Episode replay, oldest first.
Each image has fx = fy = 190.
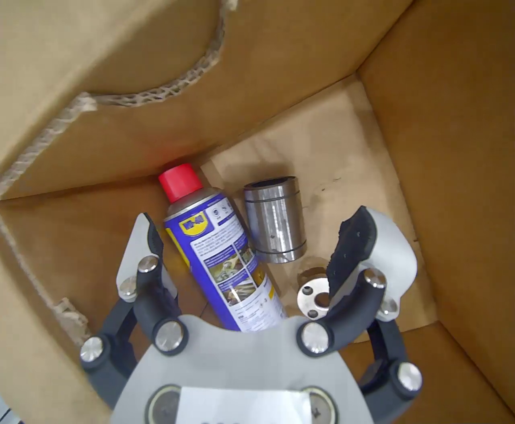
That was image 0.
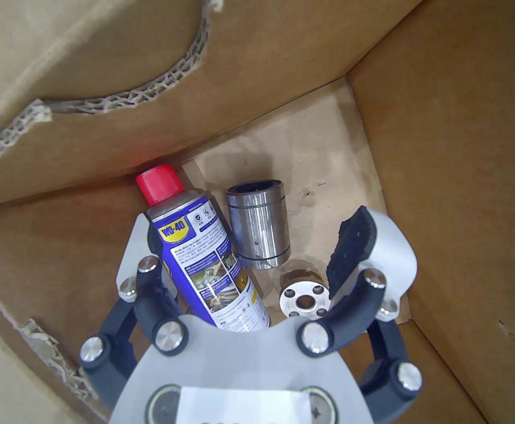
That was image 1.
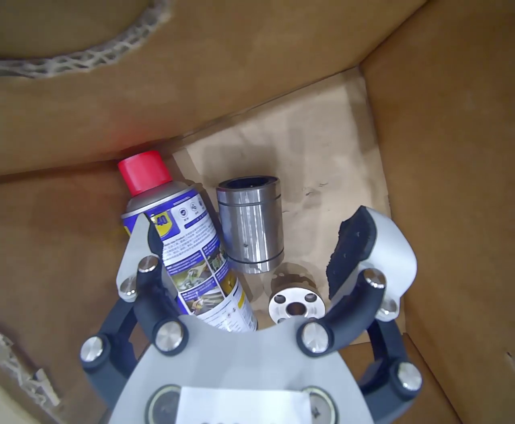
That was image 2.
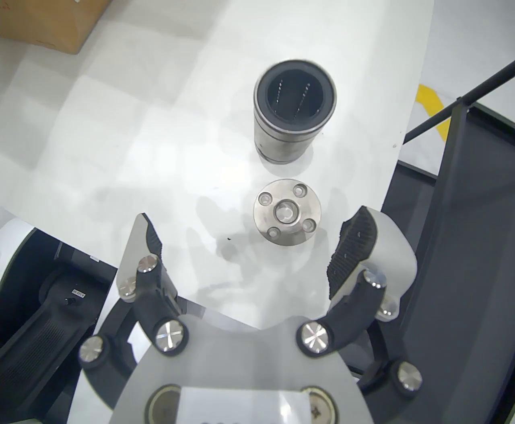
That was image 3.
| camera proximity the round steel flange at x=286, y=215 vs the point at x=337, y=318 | point at x=337, y=318 |
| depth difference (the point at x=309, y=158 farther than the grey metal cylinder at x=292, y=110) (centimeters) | 4 |
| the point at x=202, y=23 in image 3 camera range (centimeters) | 20 |
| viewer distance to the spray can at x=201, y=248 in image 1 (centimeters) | 15 |
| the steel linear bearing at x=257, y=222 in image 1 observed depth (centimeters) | 15 |
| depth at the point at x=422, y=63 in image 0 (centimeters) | 9 |
